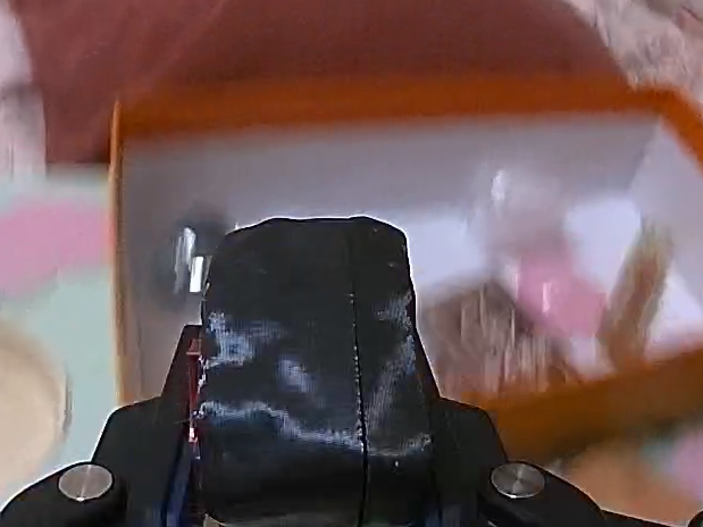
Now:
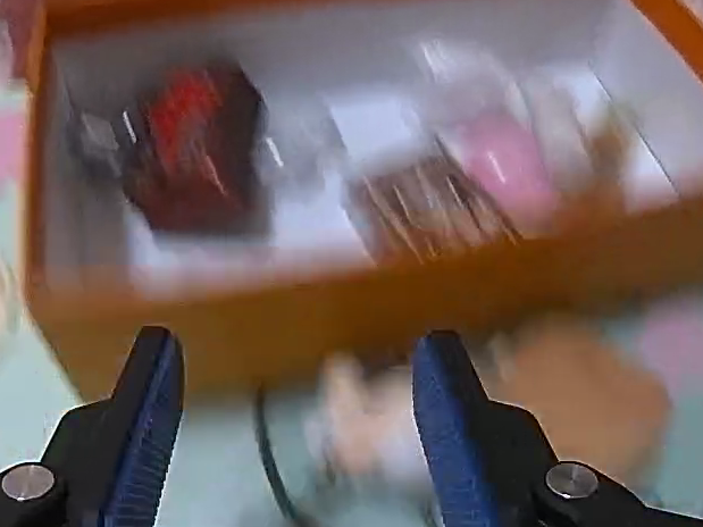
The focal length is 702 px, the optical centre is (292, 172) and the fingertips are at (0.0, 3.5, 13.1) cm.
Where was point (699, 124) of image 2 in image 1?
out of view
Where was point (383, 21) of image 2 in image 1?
[443, 147]
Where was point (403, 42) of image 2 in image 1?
[458, 168]
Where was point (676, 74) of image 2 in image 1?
out of view
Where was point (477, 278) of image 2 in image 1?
[530, 408]
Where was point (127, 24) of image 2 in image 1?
[195, 131]
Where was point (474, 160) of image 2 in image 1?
[523, 291]
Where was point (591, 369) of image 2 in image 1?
[634, 494]
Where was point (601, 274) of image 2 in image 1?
[643, 406]
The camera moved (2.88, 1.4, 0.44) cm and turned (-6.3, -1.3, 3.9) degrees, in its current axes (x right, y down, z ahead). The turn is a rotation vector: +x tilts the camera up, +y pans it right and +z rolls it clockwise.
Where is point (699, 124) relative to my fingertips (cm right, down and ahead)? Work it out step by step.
Match in image 1: out of view, so can't triangulate
Depth by eye ≈ 23.8 cm
Right of the camera ≈ 15.7 cm
Down from the camera ≈ -1.9 cm
From the fingertips = (right, down, depth) − fingertips = (15.7, -1.9, 23.8) − (0.0, 3.5, 13.1) = (15.7, -5.4, 10.7) cm
Would closing now pinch that exact spot? no
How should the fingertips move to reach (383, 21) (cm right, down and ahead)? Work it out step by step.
Match in image 1: (443, 147)
Lens distortion: small
Without the rotation = (443, 147) rotated by (6.3, 1.3, -3.9) degrees = (457, 58)
Disparity in x = 457 − 383 = 74 px
Pixels from centre = 457 − 292 = 165 px
Depth = (focal length × move right − pixels from centre × move ahead) ÷ disparity = (702 × 2.88 − 165 × 0.44) ÷ 74 = (2021.76 − 72.6) ÷ 74 = 1949.16 ÷ 74 = 26.3 cm
Right of the camera = (x − centre x) × depth ÷ focal length = (383 − 292) × 26.3 ÷ 702 = 3.4 cm
Down from the camera = (y − centre y) × depth ÷ focal length = (21 − 172) × 26.3 ÷ 702 = -5.7 cm
From the fingertips = (right, down, depth) − fingertips = (3.4, -5.7, 26.3) − (0.0, 3.5, 13.1) = (3.4, -9.2, 13.2) cm
Would closing now pinch that exact spot? no
